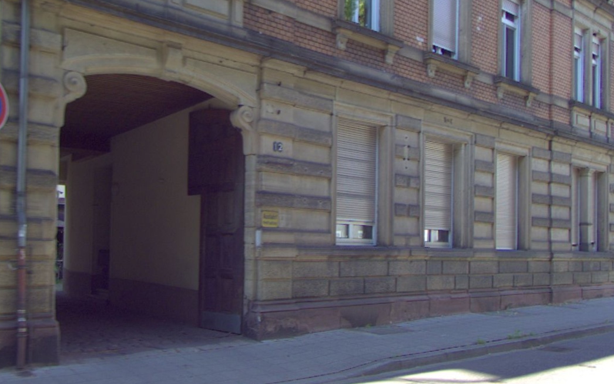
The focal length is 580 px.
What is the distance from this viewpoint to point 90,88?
9.59 meters

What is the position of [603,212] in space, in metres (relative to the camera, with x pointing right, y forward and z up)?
(8.30, 18.05, -0.60)

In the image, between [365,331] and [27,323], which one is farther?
[365,331]

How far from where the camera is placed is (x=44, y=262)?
21.3 ft

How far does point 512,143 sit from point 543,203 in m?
2.00

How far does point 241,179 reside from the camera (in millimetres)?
9081

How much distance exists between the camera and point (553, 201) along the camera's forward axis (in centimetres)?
1591

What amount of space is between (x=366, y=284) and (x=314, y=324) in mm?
1493

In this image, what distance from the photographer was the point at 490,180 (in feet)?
45.5

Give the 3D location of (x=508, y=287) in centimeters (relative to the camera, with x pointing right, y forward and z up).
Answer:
(455, 1412, -213)

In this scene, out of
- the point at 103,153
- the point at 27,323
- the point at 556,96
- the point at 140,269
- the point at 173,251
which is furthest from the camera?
the point at 556,96

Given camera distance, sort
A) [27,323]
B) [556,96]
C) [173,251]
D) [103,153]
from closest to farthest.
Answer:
[27,323], [173,251], [103,153], [556,96]

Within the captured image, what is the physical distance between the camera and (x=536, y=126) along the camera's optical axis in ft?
49.9

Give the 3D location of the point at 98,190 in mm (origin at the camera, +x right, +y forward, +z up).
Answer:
(-5478, 14608, 58)

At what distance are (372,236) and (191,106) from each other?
4.12m

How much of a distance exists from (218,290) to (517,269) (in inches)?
327

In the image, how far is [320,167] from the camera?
9.95 m

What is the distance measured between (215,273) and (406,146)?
463cm

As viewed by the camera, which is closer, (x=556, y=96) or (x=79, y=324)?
(x=79, y=324)

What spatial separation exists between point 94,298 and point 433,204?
8151 mm

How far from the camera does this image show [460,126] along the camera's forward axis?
13.1 metres

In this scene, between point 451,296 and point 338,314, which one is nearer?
point 338,314

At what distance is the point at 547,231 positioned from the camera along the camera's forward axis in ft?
51.6
